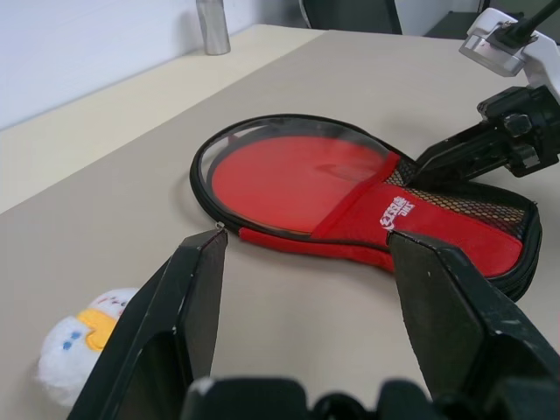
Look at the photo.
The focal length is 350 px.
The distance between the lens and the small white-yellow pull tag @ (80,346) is 6.2 in.
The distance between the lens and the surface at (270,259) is 9.5 in.
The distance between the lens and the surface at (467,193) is 10.0 in.
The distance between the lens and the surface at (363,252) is 9.0 in.
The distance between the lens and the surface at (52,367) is 5.9 in.
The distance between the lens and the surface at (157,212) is 11.5 in.
